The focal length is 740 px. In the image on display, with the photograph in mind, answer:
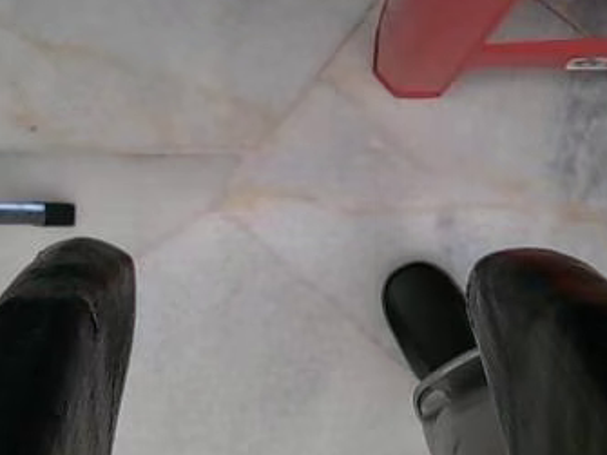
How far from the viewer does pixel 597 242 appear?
0.652 meters

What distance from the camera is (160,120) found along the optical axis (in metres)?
0.680

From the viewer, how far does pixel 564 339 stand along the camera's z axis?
0.078 meters

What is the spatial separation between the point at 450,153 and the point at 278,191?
0.155m

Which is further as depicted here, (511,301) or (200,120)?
(200,120)

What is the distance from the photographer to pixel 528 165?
654mm

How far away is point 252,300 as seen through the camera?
0.676 metres

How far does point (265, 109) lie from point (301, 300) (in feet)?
0.575

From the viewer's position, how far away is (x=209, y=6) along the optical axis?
0.673 meters

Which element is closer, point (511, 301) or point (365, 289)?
point (511, 301)

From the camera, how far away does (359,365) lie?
26.30 inches

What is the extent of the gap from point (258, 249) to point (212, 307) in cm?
6.8

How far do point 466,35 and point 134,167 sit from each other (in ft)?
1.107

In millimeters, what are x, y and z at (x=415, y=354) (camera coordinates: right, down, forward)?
(95, 107, 635)

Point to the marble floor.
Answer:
(214, 64)

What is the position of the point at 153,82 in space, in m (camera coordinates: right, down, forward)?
(-0.139, -0.135, 0.680)

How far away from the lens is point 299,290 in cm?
67.2
